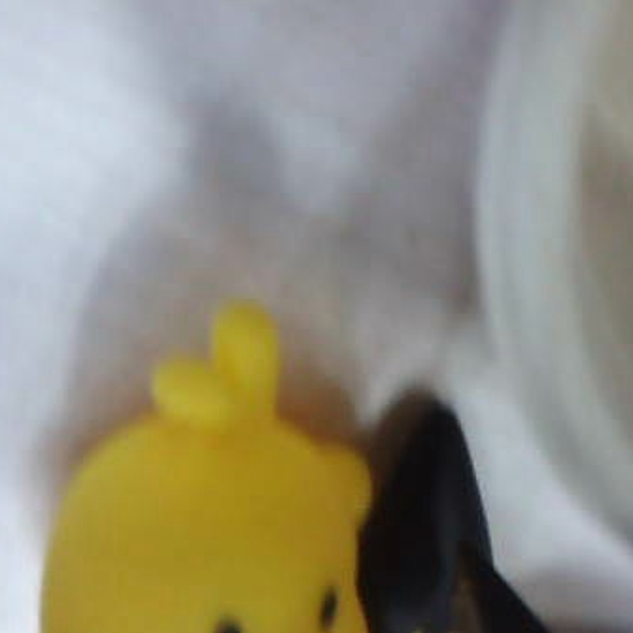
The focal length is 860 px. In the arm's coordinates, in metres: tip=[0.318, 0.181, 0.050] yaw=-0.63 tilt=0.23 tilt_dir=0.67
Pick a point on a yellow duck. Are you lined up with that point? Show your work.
Yellow duck: pixel (201, 562)
Where the gripper would land: (210, 554)
Error right in the image ≈ 0.001 m
Error up in the image ≈ 0.008 m
Image right, in the arm's axes = (cos(yaw), sin(yaw)) = (cos(-0.63), sin(-0.63)) = (0.808, -0.589)
Image up, in the arm's axes = (-sin(yaw), cos(yaw)) = (0.589, 0.808)
Move = error right · image right + error up · image up = 0.001 · (0.808, -0.589) + 0.008 · (0.589, 0.808) = (0.006, 0.006) m
Target = tip + move = (0.318, 0.181) + (0.006, 0.006) = (0.324, 0.187) m
Length of the move = √(0.006² + 0.006²) = 0.008 m
Lined up (within 0.02 m)? 0.008 < 0.02, so yes
